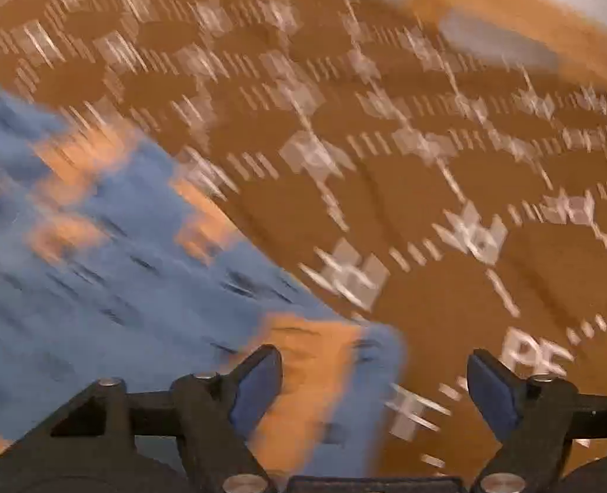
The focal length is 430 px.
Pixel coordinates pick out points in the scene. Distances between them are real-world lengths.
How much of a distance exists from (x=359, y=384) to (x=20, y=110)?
0.256 meters

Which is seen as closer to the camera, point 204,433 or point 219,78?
point 204,433

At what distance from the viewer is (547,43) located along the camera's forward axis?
388 mm

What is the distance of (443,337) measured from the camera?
0.193 meters

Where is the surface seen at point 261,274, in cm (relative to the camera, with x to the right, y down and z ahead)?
(-2.0, 1.3, 20.4)

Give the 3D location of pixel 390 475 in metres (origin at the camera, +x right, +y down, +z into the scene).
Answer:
(0.029, 0.082, 0.141)

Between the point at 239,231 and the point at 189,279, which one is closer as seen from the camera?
the point at 189,279

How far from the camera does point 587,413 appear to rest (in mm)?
70

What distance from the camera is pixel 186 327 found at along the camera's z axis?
17.0cm

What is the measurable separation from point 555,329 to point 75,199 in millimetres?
255

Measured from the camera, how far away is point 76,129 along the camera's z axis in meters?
0.246

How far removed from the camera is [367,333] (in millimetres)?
172

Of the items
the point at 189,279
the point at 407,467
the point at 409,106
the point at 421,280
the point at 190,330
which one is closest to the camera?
the point at 407,467

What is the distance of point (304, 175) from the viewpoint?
9.76 inches

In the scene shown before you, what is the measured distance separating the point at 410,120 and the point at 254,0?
22.0cm

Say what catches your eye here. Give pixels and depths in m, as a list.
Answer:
- pants [359, 347]: 0.167 m

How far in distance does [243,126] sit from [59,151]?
118 mm

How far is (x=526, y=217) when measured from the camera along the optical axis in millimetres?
225
